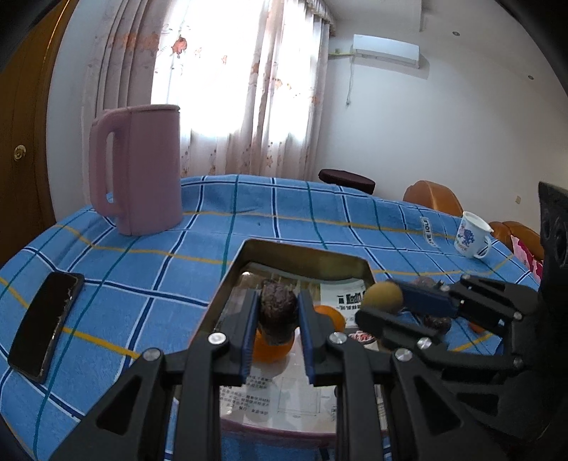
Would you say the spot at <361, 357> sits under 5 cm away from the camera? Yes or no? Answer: no
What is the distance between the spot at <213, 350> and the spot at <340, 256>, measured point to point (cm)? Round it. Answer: approx. 20 cm
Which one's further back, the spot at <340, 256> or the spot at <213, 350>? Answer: the spot at <340, 256>
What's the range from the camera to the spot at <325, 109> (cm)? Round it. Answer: approx. 225 cm
